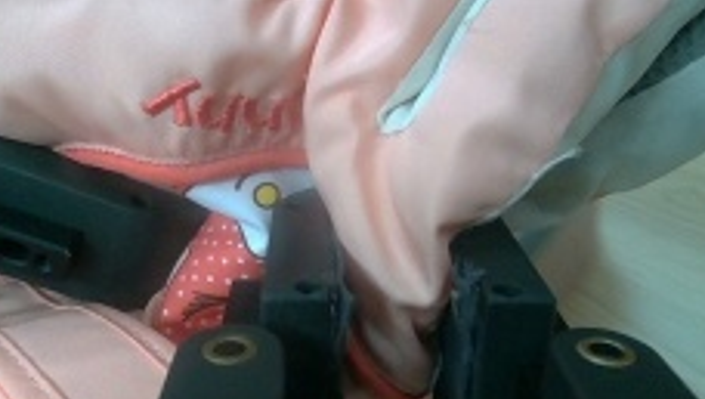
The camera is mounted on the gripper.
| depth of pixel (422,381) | 9 centimetres. |
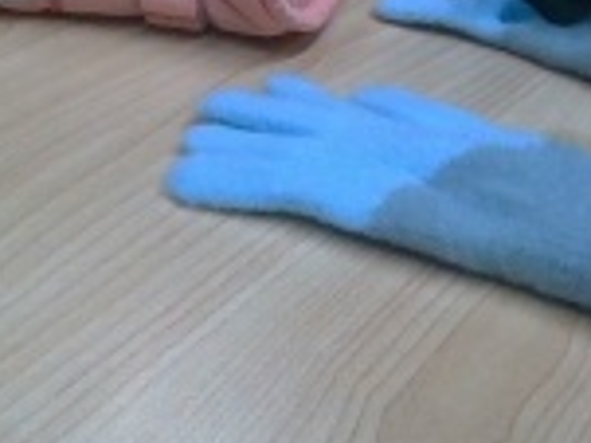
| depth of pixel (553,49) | 31 centimetres. |
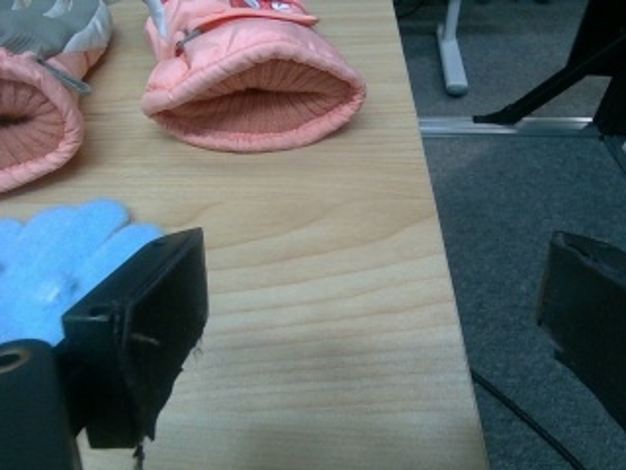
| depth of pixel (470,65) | 150 centimetres. |
